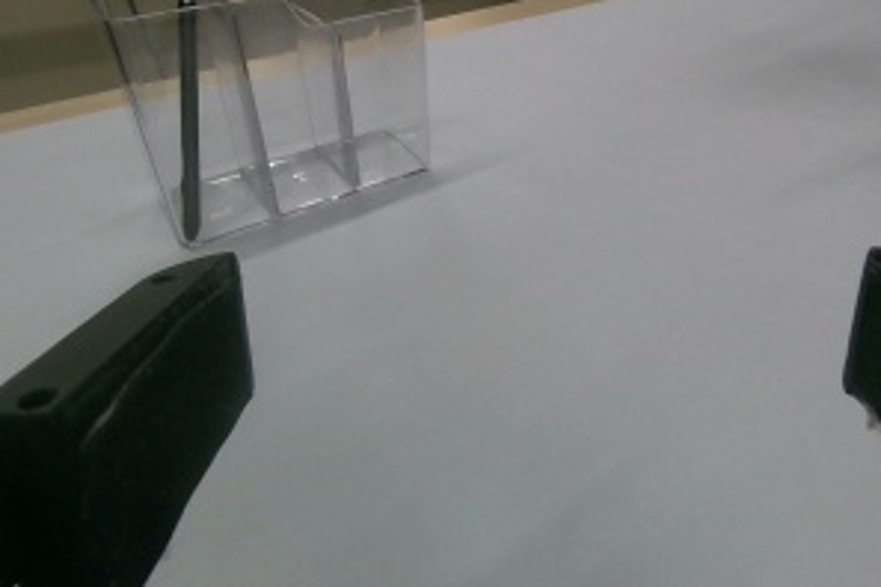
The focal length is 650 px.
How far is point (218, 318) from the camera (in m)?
0.080
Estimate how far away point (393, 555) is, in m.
0.173
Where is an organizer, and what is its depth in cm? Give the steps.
Pixel: (301, 28)
Edges: (136, 118), (423, 22)
Apparent size = √((423 − 136)² + (118 − 22)²) = 303 px
Physical size ≈ 12.6 cm
Distance = focal length × physical size / apparent size = 650 × 12.6 / 303 = 27.0 cm
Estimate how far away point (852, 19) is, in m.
0.537
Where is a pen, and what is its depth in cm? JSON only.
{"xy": [185, 78], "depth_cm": 24.6}
